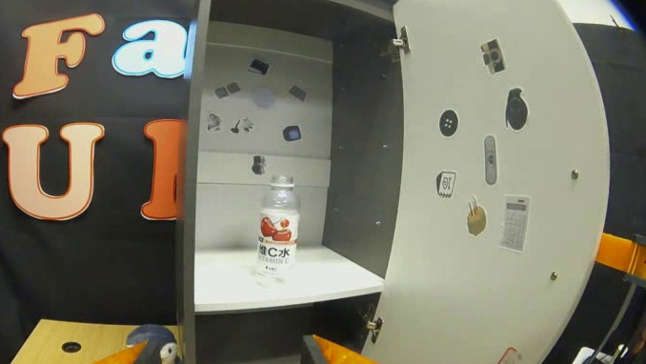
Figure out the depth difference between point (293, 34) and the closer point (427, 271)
28.7 cm
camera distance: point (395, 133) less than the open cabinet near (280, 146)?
yep
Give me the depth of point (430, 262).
44.8 cm
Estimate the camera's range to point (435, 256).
44.0 cm
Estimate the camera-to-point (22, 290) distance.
53.5 cm
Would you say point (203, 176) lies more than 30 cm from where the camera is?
yep
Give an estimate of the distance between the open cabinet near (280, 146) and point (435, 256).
45.9 cm
